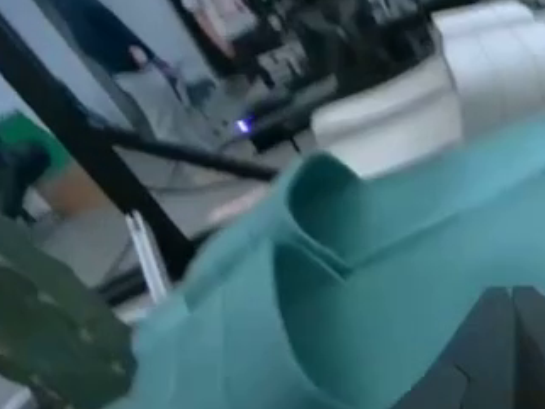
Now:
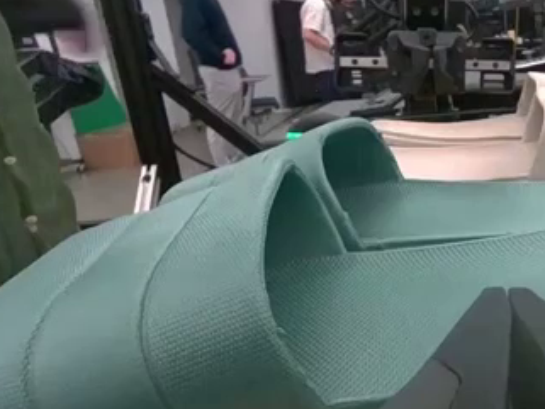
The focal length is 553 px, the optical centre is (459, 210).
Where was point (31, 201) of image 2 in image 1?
[72, 317]
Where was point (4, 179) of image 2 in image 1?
[44, 311]
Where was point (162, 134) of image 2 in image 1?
[130, 185]
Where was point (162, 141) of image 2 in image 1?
[131, 187]
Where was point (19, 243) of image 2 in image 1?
[85, 355]
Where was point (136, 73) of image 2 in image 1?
[77, 137]
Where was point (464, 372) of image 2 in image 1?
on the gripper
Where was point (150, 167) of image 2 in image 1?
[132, 214]
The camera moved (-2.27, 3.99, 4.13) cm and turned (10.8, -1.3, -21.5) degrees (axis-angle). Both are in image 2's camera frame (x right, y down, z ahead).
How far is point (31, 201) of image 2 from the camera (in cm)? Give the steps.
Match in image 1: (72, 317)
Lens distortion: too large to triangulate
Estimated depth ≈ 27.4 cm
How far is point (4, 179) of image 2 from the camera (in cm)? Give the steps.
Match in image 1: (44, 311)
Lens distortion: too large to triangulate
Estimated depth ≈ 26.3 cm
